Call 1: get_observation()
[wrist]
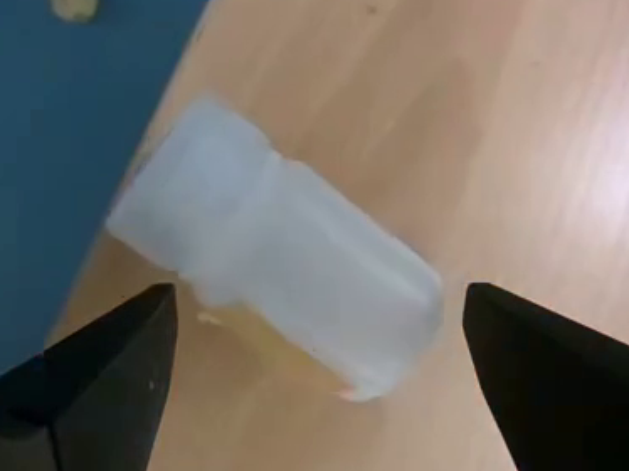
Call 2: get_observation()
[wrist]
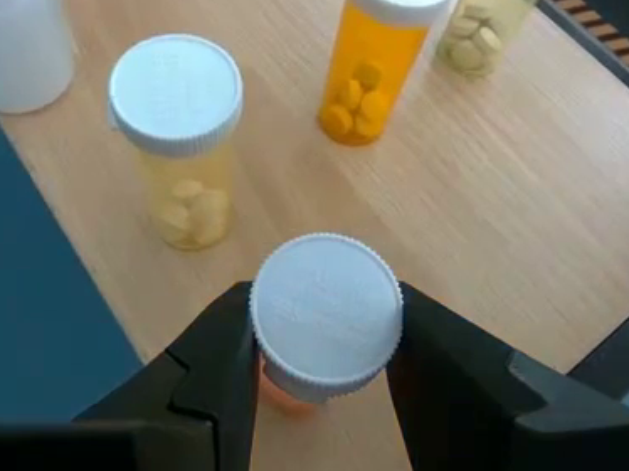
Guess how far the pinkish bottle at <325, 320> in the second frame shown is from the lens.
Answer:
That's 8.7 cm.
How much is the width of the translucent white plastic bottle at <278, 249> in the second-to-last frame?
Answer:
About 2.9 cm.
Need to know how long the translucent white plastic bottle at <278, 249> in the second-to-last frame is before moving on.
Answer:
I'd put the translucent white plastic bottle at <278, 249> in the second-to-last frame at 6.4 cm.
